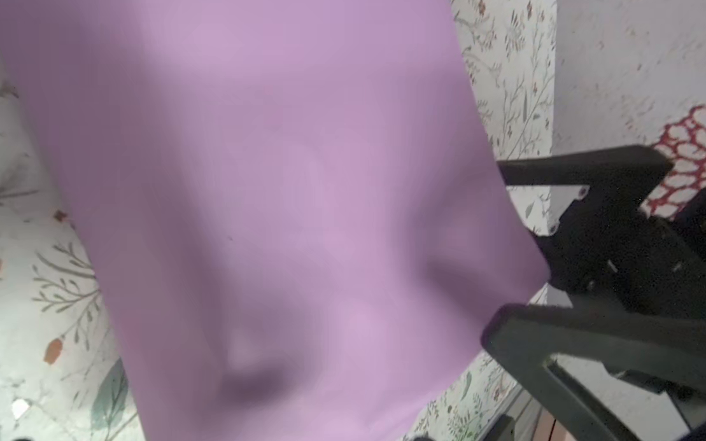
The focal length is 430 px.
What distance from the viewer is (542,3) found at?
1.692 ft

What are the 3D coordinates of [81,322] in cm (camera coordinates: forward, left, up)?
(12.9, 9.2, -3.3)

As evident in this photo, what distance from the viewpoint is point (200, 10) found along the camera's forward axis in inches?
3.37

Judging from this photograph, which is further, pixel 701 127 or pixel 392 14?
pixel 701 127

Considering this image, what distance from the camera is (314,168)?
0.359 feet

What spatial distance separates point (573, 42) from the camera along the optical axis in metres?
0.625

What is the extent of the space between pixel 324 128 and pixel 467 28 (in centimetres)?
30.2

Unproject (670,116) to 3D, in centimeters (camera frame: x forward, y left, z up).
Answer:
(58.9, -33.3, 10.9)

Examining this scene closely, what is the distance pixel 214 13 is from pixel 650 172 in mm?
191

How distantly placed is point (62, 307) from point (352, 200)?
3.93 inches

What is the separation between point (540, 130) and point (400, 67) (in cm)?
46.6

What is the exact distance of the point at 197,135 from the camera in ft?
0.295

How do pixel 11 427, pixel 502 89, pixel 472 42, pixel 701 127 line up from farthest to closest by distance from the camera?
pixel 701 127 → pixel 502 89 → pixel 472 42 → pixel 11 427

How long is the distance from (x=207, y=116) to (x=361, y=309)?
2.64 inches

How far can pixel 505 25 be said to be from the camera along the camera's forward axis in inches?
17.22

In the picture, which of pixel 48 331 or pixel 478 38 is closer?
pixel 48 331

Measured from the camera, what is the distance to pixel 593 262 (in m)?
0.222

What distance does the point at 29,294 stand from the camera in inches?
4.53

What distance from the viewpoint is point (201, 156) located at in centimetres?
9.1

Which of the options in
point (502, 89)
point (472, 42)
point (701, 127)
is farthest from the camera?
point (701, 127)

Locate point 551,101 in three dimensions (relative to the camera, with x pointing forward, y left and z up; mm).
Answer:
(578, -216, 130)

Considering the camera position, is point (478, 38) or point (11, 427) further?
point (478, 38)

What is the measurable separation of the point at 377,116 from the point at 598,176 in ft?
0.433
